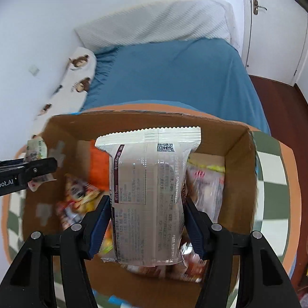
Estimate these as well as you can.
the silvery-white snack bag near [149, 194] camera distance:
91 millimeters
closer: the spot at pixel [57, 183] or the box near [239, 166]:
the box near [239, 166]
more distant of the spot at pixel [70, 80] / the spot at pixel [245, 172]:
the spot at pixel [70, 80]
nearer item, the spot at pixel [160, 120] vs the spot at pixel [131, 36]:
the spot at pixel [160, 120]
